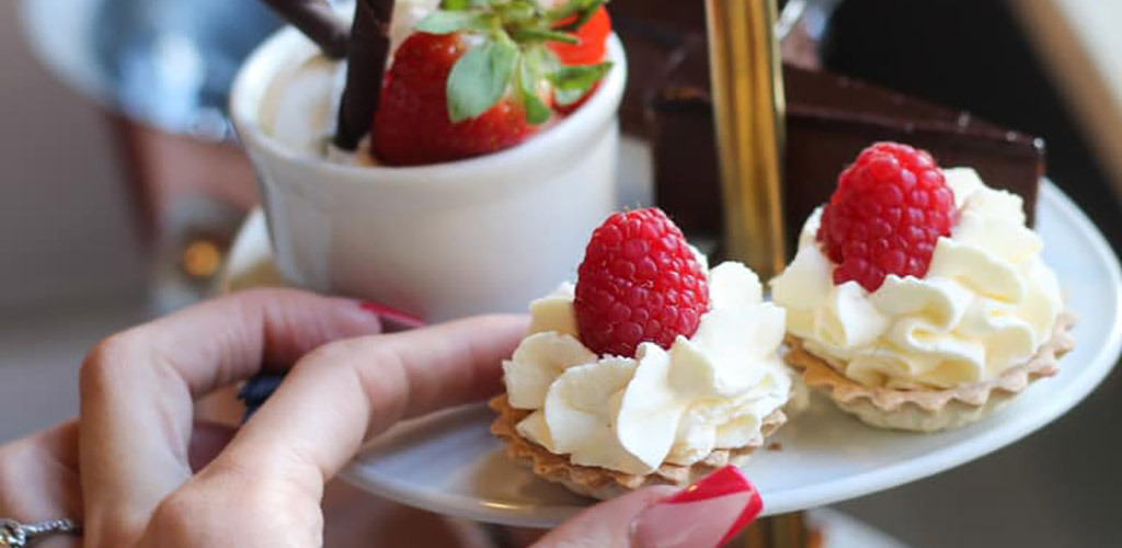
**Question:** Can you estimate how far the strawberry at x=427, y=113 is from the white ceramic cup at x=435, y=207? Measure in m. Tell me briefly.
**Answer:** My estimate is 0.017 m.

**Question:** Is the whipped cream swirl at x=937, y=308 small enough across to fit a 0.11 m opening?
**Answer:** Yes.

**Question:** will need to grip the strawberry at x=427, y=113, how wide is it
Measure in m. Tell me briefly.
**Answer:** Around 0.025 m, I'd say.

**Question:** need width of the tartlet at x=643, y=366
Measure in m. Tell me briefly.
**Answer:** Best guess: 0.048 m.

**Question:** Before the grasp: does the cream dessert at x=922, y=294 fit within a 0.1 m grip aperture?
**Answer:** Yes.

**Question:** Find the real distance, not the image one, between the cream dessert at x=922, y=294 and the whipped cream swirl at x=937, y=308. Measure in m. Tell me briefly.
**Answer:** approx 0.005 m

